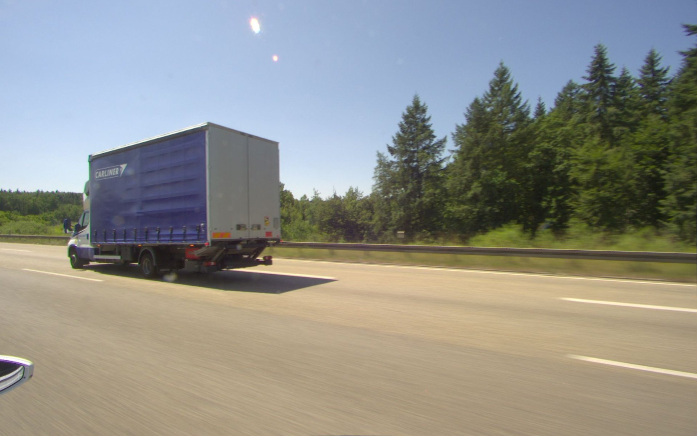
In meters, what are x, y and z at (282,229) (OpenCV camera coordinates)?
(-1.80, 0.12, 9.64)

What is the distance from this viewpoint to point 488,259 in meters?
13.7

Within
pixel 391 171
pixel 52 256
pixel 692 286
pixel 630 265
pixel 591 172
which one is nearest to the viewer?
pixel 692 286

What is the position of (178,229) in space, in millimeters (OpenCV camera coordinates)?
(-4598, 119, 9591)

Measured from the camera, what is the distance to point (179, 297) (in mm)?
7501

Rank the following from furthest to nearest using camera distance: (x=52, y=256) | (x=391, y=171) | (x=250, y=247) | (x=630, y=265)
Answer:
(x=391, y=171), (x=52, y=256), (x=630, y=265), (x=250, y=247)

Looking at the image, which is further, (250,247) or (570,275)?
(570,275)

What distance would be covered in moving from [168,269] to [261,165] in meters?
4.21

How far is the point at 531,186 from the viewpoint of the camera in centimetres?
5087

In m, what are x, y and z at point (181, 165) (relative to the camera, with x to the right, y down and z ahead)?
(-4.47, -1.52, 9.49)

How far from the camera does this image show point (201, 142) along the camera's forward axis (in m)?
9.04

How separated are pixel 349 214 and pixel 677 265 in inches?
2191

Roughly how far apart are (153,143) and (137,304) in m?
5.15

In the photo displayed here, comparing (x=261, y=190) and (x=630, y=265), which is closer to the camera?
(x=261, y=190)

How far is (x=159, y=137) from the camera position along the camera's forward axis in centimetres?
999

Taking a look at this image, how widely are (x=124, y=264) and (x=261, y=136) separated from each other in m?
8.96

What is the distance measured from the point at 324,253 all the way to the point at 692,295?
12705mm

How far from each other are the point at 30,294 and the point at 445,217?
2275 inches

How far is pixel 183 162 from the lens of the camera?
9.45 m

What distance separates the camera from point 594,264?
458 inches

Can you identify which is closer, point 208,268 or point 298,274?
point 208,268

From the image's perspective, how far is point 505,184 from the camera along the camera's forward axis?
44.4 m

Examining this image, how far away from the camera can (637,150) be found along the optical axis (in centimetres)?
4544
